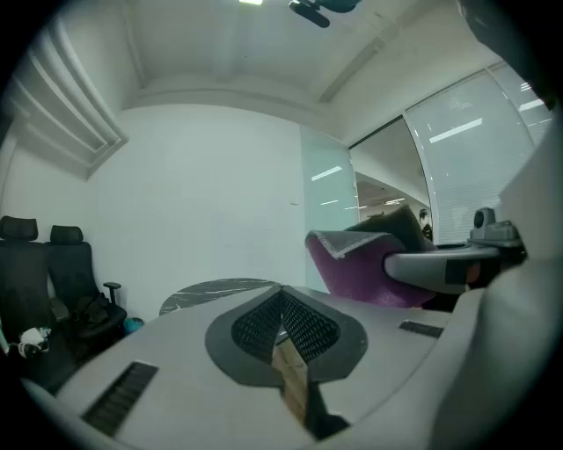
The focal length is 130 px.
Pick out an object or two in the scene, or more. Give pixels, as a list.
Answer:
- cloth (352, 263)

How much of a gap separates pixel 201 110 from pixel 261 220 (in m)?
1.41

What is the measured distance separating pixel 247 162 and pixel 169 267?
47.57 inches

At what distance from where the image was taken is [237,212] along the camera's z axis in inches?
45.91

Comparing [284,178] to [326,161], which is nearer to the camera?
[284,178]

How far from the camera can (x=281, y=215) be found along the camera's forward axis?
4.324 feet

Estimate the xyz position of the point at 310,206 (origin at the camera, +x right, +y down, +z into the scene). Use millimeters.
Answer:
(314, -188, 1430)

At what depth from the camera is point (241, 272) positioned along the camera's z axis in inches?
43.76

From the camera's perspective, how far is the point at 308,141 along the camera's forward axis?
1.49 meters

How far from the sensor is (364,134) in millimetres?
1467

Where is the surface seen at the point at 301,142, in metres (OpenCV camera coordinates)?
(0.240, -0.976, 1.455)

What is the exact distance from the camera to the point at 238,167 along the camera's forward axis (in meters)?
1.19

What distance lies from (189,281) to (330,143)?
226.3 centimetres

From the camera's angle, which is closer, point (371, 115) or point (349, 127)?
point (371, 115)

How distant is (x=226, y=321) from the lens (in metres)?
0.06

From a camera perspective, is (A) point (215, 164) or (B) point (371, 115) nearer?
(A) point (215, 164)

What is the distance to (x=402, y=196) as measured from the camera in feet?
10.78

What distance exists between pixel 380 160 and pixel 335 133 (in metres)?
1.55
